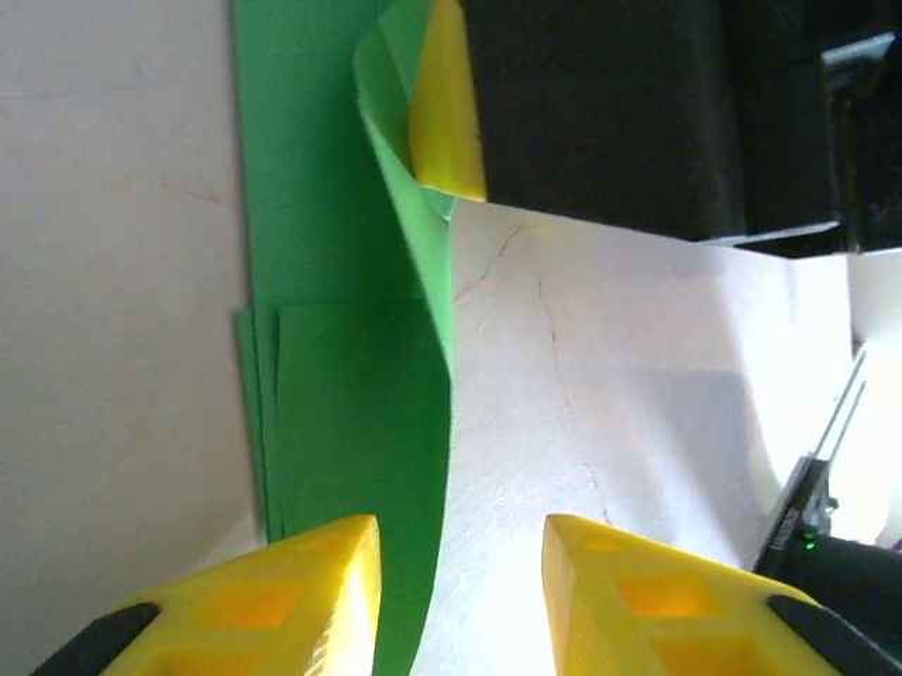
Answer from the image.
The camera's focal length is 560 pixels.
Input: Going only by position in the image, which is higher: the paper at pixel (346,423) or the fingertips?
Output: The paper at pixel (346,423).
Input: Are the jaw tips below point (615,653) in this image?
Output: No.
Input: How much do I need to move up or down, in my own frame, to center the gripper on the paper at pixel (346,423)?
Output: Up: 5 millimetres.
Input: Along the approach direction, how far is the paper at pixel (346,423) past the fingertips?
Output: About 28 millimetres.
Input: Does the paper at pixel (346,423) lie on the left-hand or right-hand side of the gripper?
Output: Left.
